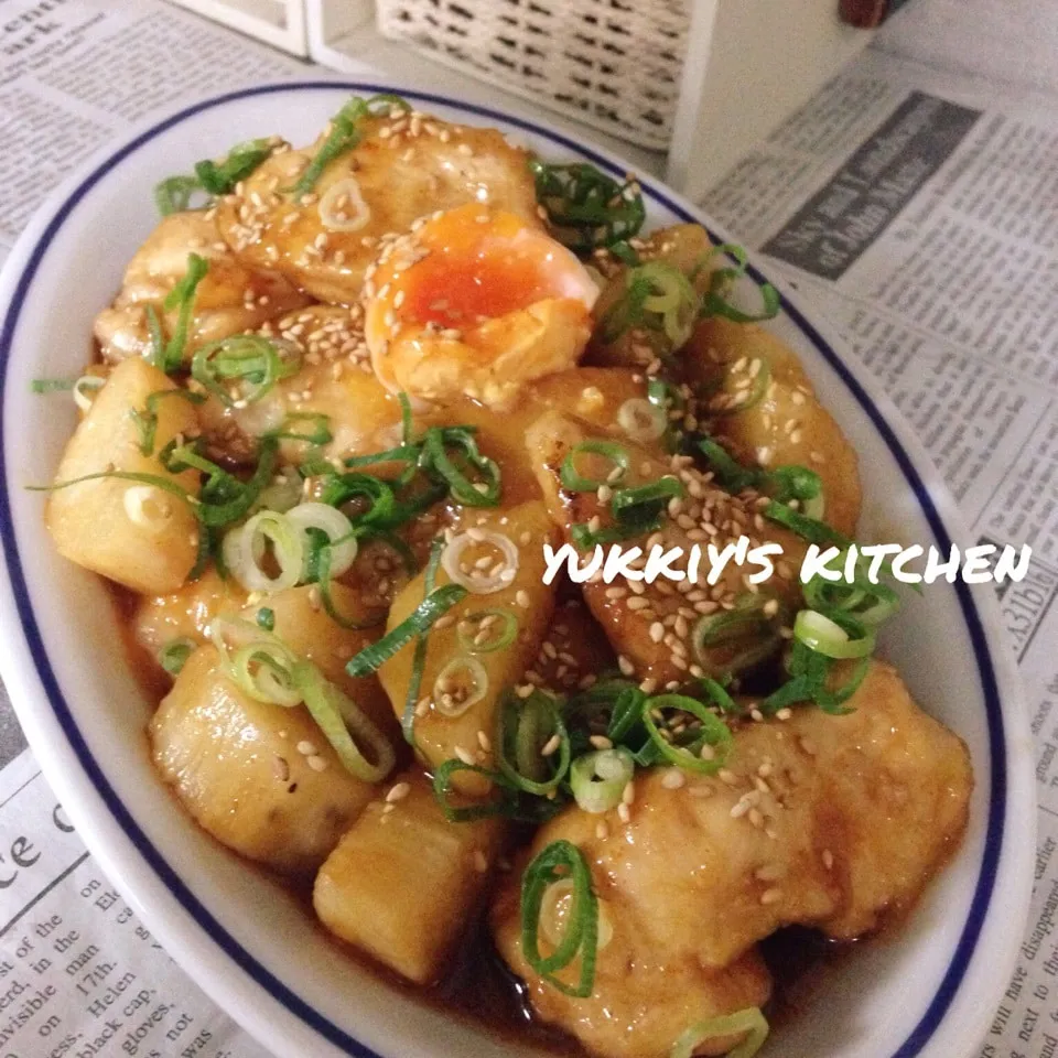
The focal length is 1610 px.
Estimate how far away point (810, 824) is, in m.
0.250
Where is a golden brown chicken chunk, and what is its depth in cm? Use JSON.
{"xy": [371, 197], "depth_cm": 31.2}
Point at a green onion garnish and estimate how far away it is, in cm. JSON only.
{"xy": [575, 920], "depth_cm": 23.7}
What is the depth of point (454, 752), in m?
0.251
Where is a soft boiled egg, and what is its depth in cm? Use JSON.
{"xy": [474, 306], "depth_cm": 29.3}
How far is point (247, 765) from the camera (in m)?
0.249
